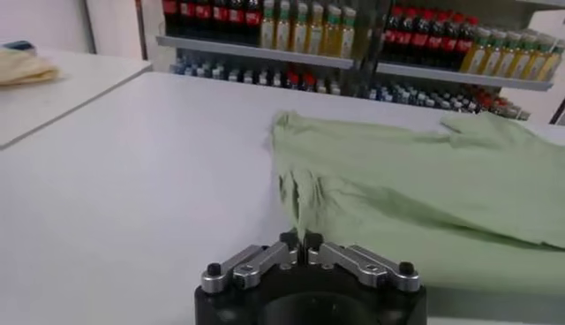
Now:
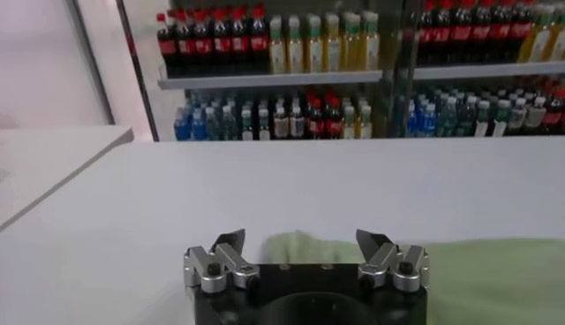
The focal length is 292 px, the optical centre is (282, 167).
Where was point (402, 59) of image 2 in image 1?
[369, 53]
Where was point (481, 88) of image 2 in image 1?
[432, 90]
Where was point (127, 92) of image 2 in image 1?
[116, 44]
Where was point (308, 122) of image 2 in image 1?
hidden
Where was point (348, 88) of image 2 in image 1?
[324, 73]
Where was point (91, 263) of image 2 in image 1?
[155, 121]
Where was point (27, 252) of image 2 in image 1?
[115, 112]
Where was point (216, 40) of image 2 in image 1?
[215, 8]
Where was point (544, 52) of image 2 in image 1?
[479, 67]
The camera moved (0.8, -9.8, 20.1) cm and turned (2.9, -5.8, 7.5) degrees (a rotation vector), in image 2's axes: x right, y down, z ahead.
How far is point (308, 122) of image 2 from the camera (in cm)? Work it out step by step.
In image 1: hidden, so can't triangulate
Depth by eye ≈ 125.4 cm
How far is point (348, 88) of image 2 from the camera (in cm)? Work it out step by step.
In image 1: (324, 73)
Lens distortion: small
Corrected for the turn = (324, 73) rotated by (-2.9, 5.8, -7.5) degrees = (342, 81)
Shift in y = 81 − 88 = -7 px, too small to triangulate
Depth by eye ≈ 138.6 cm
